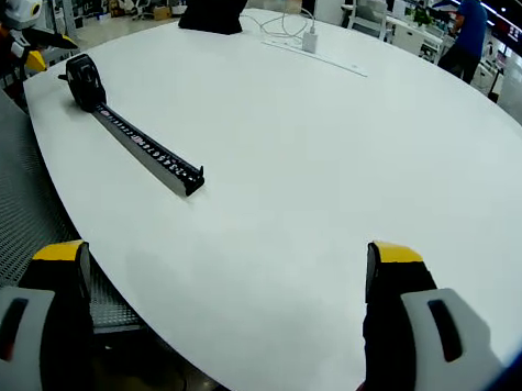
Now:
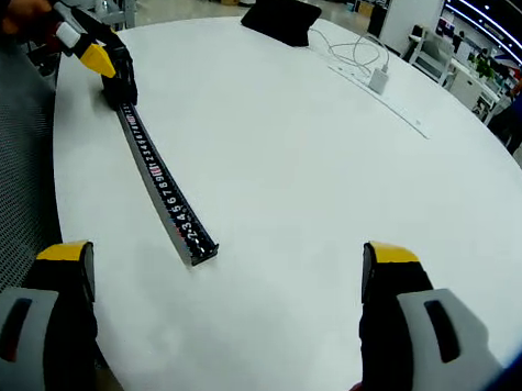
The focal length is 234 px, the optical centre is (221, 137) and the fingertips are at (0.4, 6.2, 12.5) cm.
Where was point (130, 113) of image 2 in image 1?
[103, 109]
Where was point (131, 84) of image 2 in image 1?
[99, 86]
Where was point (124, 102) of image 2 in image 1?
[96, 103]
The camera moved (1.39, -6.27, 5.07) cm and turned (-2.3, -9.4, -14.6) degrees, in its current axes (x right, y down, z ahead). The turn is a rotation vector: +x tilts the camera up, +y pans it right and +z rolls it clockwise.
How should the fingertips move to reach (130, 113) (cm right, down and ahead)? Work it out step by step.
Same point in image 1: (103, 109)
Lens distortion: too large to triangulate
Depth by eye: about 30.2 cm
Right of the camera: about -12.5 cm
Down from the camera: about -3.2 cm
From the fingertips = (right, down, depth) - fingertips = (-12.5, -3.2, 30.2) - (0.4, 6.2, 12.5) = (-12.9, -9.4, 17.7) cm
Between the fingers? no
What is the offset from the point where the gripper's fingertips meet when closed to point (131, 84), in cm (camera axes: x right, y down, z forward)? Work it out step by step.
Same point in image 1: (99, 86)
Lens distortion: too large to triangulate
Depth by eye: about 30.6 cm
Right of the camera: about -12.7 cm
Down from the camera: about -7.5 cm
From the fingertips = (right, down, depth) - fingertips = (-12.7, -7.5, 30.6) - (0.4, 6.2, 12.5) = (-13.1, -13.7, 18.1) cm
Between the fingers? no
